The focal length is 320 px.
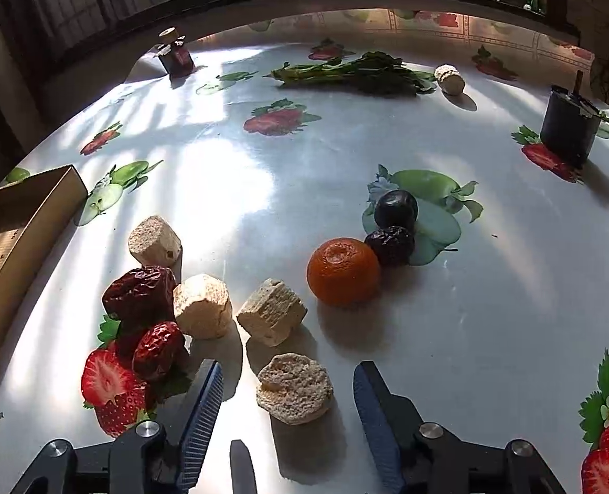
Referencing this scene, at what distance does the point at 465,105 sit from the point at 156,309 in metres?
0.345

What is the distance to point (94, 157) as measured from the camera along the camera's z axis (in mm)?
328

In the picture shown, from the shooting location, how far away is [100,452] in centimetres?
5.6

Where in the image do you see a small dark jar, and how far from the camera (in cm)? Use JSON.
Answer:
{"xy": [175, 55], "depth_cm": 49.6}

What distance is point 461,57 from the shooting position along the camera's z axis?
1.322ft

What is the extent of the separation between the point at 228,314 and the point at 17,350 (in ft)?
0.570

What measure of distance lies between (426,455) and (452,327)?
0.272ft

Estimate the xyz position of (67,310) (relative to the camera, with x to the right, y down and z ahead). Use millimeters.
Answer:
(-159, 38, 170)

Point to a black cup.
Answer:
(569, 131)

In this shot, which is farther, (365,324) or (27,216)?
(27,216)

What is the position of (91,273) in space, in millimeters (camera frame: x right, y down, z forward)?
(-149, 15, 190)

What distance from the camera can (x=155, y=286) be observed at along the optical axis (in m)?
0.146

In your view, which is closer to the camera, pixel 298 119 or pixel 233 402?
pixel 233 402

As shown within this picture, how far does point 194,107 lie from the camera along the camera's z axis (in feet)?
1.188

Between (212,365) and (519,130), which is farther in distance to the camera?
(519,130)

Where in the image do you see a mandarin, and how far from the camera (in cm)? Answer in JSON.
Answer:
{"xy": [343, 270], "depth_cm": 13.7}

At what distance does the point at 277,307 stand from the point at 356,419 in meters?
0.057

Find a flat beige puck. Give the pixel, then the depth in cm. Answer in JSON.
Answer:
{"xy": [295, 393], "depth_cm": 10.4}

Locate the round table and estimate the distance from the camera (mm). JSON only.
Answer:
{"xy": [474, 341], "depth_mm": 131}

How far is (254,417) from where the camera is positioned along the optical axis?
120 mm

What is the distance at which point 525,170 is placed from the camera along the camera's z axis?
0.700 feet

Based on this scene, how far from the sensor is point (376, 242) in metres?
0.158
